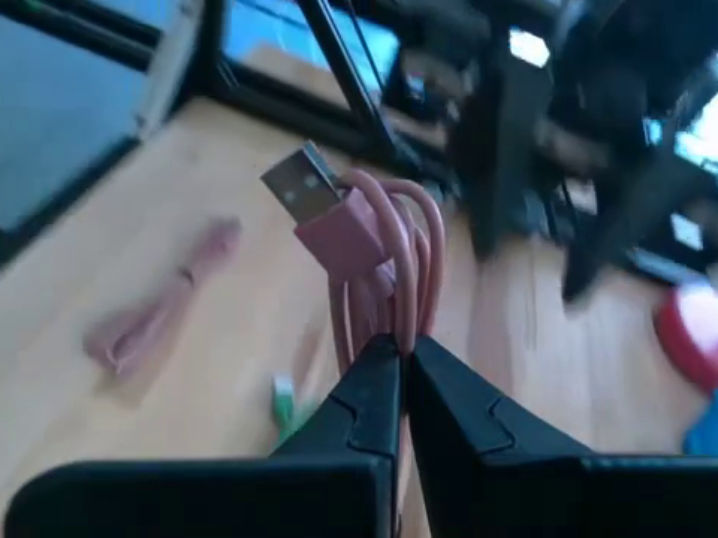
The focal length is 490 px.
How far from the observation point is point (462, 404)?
0.07 metres

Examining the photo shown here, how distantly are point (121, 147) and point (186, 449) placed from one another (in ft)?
0.99

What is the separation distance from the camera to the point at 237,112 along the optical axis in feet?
1.80

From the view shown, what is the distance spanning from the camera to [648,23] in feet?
0.61

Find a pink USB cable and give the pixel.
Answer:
(374,256)

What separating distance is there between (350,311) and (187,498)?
7.5 cm

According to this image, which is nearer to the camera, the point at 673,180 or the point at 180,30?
the point at 673,180

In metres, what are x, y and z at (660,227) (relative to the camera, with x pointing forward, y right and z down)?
(0.195, 0.122, -0.017)

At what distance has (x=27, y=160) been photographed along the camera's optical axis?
4.963 feet

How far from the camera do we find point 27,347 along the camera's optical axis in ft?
1.02

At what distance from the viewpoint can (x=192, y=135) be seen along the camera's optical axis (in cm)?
50.1

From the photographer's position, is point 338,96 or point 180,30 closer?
point 180,30

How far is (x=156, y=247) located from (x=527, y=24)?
314 millimetres

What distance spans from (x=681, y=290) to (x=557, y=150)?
0.43 m

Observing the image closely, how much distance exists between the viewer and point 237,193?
0.46 m

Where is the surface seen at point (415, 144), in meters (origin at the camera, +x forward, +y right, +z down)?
(0.577, 0.067, -0.149)

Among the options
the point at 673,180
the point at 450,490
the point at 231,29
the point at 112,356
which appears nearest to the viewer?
the point at 450,490

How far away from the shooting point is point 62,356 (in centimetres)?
31.3
